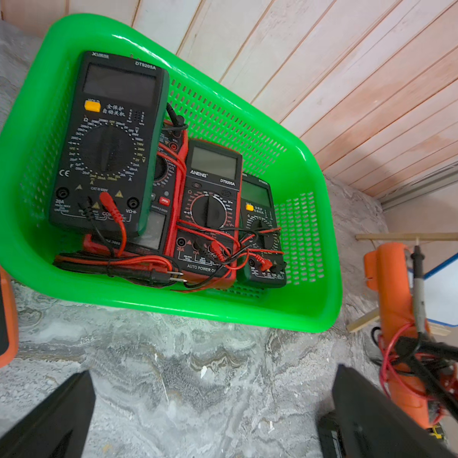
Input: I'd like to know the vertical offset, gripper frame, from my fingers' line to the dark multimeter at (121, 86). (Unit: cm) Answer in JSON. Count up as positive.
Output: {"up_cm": 9.5}
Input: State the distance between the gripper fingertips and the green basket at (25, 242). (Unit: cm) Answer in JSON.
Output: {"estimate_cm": 14.8}
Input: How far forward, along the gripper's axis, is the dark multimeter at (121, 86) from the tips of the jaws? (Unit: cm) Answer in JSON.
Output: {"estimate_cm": 21.5}
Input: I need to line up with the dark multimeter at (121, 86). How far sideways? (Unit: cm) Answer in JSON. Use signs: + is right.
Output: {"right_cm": -8.7}
